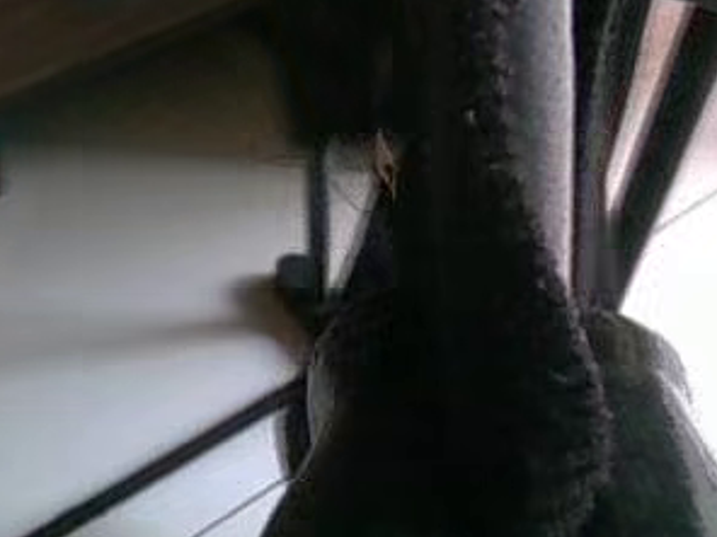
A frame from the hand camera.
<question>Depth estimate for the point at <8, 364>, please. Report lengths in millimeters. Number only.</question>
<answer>897</answer>
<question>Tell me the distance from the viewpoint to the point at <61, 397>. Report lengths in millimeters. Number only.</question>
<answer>881</answer>
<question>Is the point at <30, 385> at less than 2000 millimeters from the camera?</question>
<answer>yes</answer>
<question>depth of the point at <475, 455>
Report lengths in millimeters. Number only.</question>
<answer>60</answer>
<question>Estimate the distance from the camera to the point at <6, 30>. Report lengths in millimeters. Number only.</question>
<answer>863</answer>
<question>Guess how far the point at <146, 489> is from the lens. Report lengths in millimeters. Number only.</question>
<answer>836</answer>
